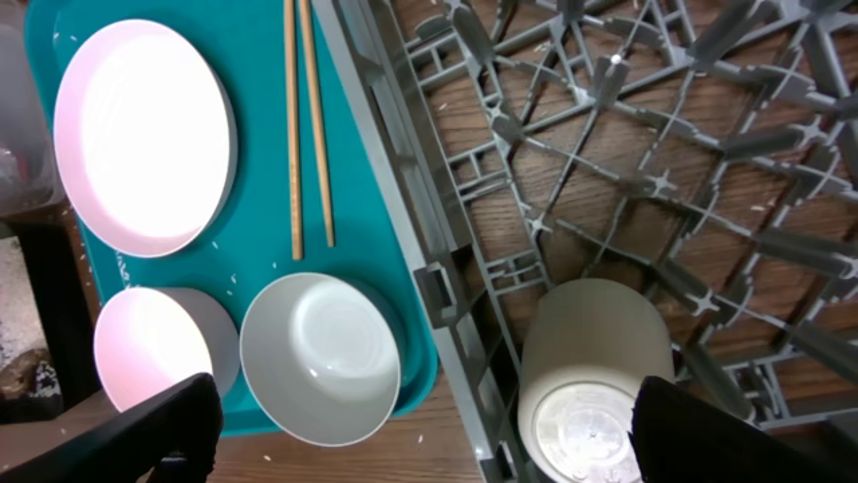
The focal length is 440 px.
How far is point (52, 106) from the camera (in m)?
0.39
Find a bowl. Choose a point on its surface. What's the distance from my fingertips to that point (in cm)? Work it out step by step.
Where the fingertips would meet: at (424, 399), depth ≈ 9.5 cm
Bowl: at (322, 356), depth ≈ 33.3 cm
Forward = object depth - fingertip depth = 33.3 - 9.5 = 23.8 cm
Right of the fingertips ≈ -7.9 cm
Down from the fingertips ≈ 5.4 cm
Distance = √(forward² + right² + down²) = √(23.8² + (-7.9)² + 5.4²) = 25.7 cm
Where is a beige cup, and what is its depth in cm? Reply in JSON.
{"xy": [589, 376], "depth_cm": 15.8}
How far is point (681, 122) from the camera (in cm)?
22.9
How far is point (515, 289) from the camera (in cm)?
27.4
